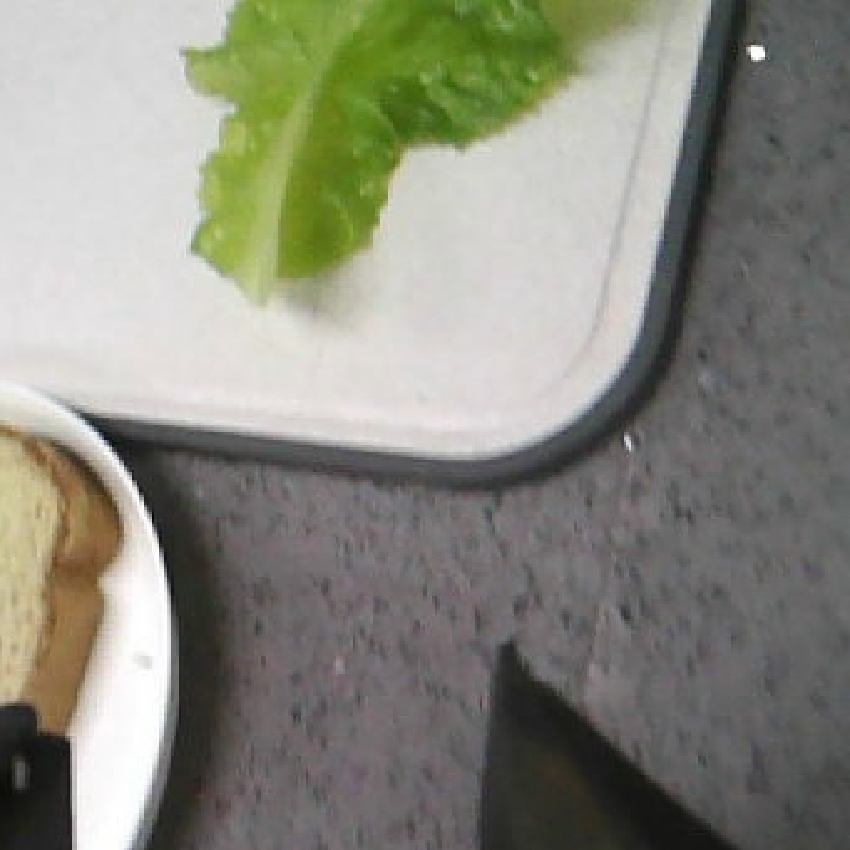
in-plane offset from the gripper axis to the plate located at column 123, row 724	33 mm left; 91 mm down.
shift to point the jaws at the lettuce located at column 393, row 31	35 mm right; 60 mm up.
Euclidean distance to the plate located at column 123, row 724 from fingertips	177 mm.
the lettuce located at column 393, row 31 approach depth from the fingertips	251 mm.
